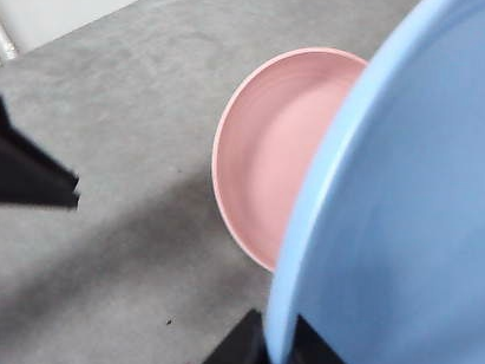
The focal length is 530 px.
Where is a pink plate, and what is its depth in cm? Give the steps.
Pixel: (280, 148)
Endpoints: (229, 232), (312, 48)
Apparent size = √((312 − 229)² + (232 − 48)²) = 202 px
Real size ≈ 17.2 cm
Distance = focal length × real size / apparent size = 530 × 17.2 / 202 = 45.1 cm
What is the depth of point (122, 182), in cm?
58.1
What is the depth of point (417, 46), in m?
0.100
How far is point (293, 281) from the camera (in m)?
0.098
